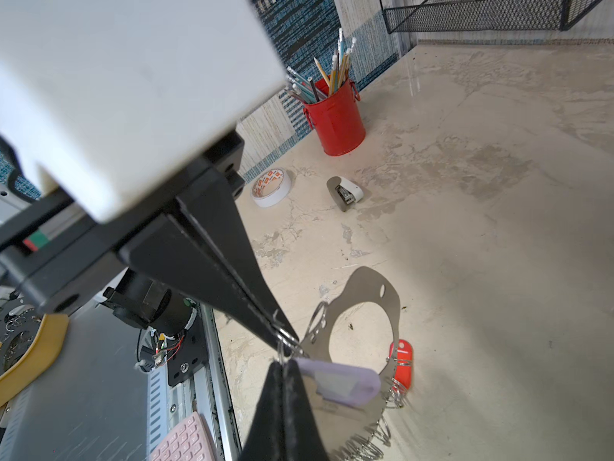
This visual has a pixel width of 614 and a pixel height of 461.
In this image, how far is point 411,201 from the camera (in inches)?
15.75

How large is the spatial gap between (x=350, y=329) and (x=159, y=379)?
32.5cm

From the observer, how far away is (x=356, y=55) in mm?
683

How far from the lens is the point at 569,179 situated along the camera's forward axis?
326mm

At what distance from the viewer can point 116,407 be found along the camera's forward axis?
40.7cm

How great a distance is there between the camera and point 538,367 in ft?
0.80

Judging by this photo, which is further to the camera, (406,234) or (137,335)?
(137,335)

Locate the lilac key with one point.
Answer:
(340, 381)

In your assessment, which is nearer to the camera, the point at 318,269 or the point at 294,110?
the point at 318,269

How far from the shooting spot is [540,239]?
302mm

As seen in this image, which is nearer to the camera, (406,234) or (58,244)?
(58,244)

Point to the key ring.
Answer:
(402, 364)

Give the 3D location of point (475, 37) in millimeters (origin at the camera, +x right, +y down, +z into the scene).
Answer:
(347, -376, 574)

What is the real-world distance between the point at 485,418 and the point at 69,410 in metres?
0.65

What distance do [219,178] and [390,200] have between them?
355 mm

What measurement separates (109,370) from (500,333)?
61.7cm

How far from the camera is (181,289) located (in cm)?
9.7

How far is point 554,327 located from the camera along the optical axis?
0.839 feet

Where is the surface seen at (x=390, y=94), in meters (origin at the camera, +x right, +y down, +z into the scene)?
(0.181, -0.282, 0.593)
